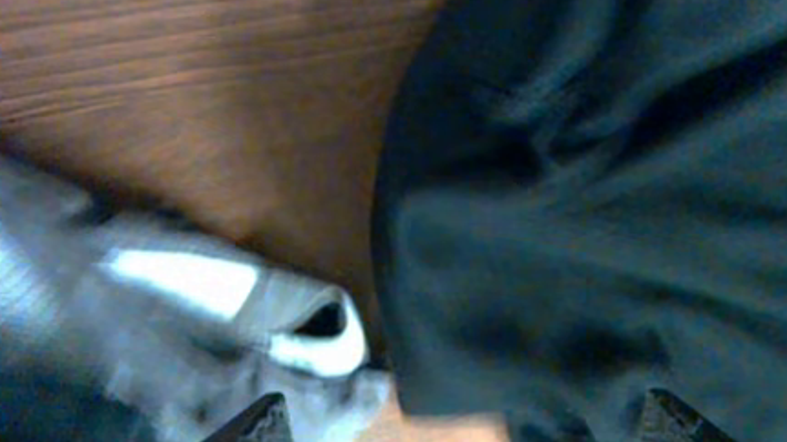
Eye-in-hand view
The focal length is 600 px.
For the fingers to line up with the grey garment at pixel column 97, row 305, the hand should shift 112 mm left.
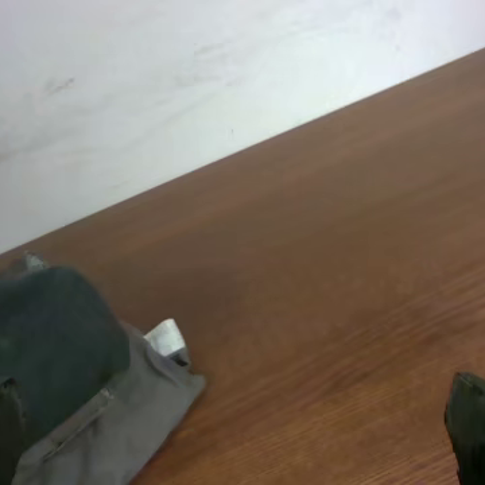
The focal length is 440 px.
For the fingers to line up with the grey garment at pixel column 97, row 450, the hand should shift 84 mm left.
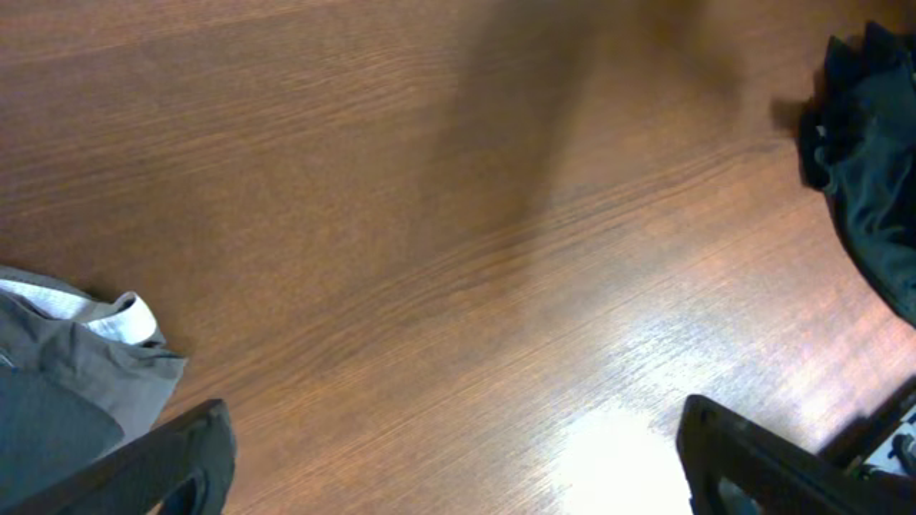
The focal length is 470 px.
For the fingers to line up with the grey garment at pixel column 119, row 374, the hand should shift 200 mm left.
